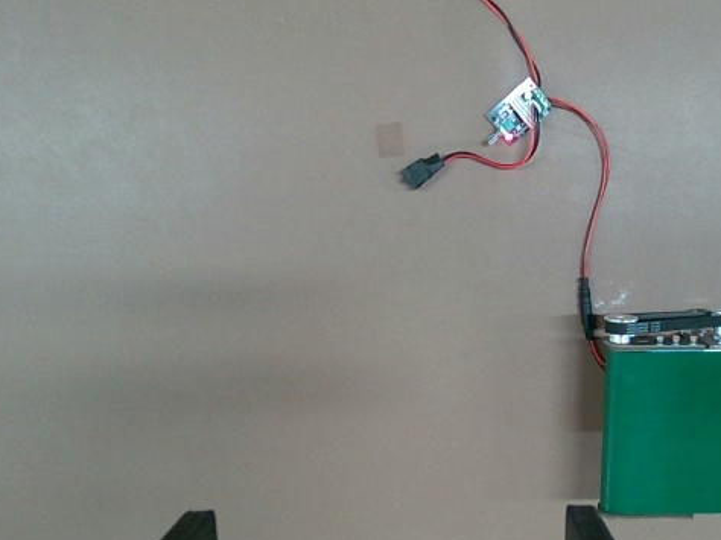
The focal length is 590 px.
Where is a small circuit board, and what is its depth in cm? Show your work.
Position in the image: (527, 105)
Endpoints: (487, 139), (542, 92)
Span in pixels = sqrt((542 - 487)^2 + (139 - 92)^2) = 72 px
Real span ≈ 6.2 cm
Distance = focal length * real span / span in pixels = 590 * 6.2 / 72 = 50.8 cm
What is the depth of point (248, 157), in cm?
53.8
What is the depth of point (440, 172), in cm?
53.8
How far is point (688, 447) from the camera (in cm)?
50.8
